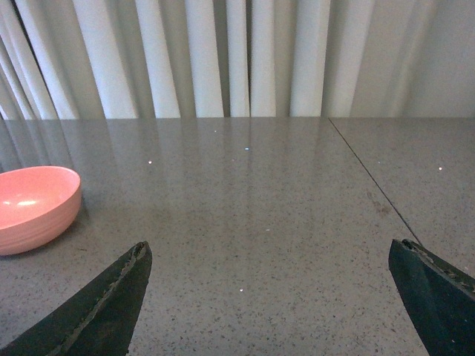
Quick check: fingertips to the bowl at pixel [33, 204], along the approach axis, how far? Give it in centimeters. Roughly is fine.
~24 centimeters.
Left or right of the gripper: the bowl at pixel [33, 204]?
Left.
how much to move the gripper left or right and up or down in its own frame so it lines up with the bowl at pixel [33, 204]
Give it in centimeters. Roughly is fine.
27 centimeters to the left, 15 centimeters down.
